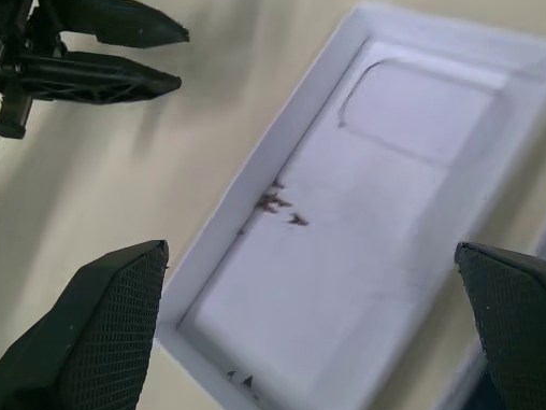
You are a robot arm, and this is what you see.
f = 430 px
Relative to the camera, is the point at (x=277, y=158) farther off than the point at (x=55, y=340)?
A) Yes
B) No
A

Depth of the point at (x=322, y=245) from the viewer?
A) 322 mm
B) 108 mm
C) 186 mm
C

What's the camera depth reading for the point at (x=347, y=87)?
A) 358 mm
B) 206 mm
B

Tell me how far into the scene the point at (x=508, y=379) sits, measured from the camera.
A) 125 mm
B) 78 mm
B

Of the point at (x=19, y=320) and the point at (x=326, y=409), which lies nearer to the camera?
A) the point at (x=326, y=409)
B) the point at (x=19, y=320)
A

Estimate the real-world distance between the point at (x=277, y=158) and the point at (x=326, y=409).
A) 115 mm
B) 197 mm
A

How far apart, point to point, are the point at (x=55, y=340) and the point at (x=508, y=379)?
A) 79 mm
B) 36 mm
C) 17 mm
A

